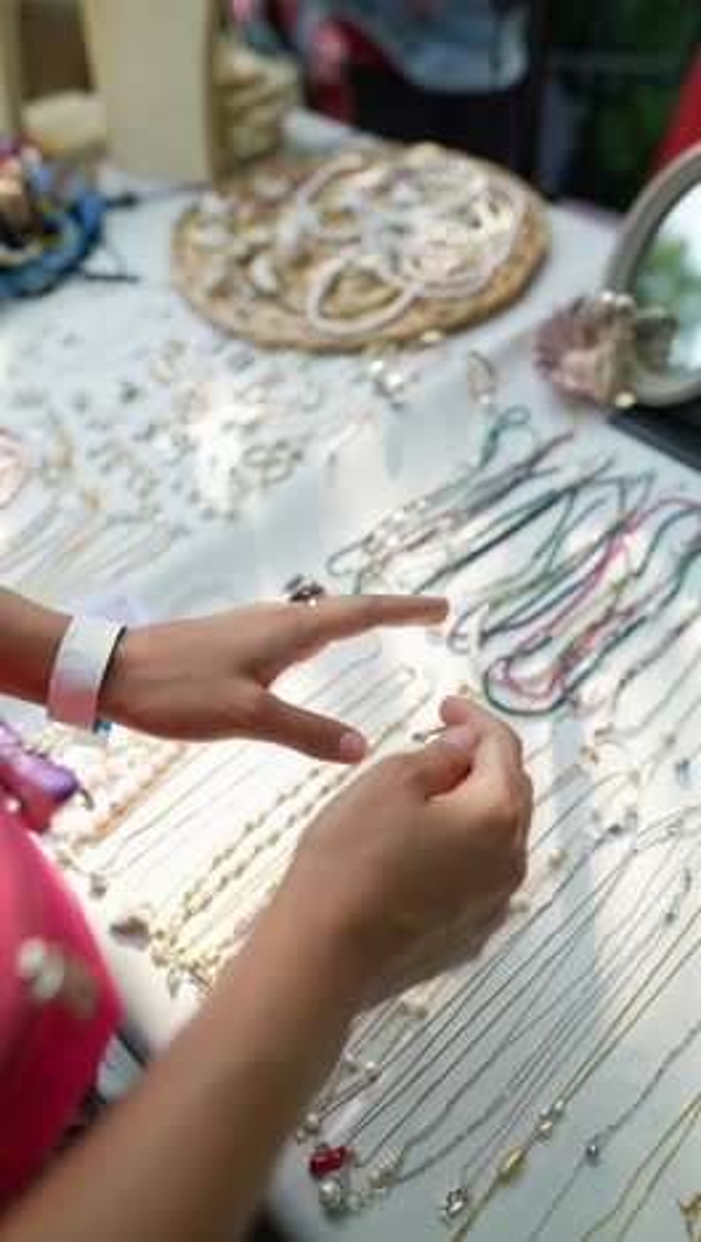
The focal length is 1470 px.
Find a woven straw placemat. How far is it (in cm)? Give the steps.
Position in the image: (293, 274)
Opposite edges: (173, 261), (543, 258)
Size in pixels = √((543 − 173)² + (261 − 258)²) = 370 px
Actual size ≈ 32.9 cm
Depth = focal length × actual size / size in pixels = 1470 × 32.9 / 370 = 130.7 cm
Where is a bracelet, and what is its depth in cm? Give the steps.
Position in the image: (83, 672)
Opposite edges: (73, 725), (94, 617)
Size in pixels = √((94 − 73)² + (725 − 617)²) = 110 px
Actual size ≈ 6.2 cm
Depth = focal length × actual size / size in pixels = 1470 × 6.2 / 110 = 82.9 cm
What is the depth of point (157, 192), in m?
1.512
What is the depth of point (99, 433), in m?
1.201
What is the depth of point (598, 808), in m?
0.902
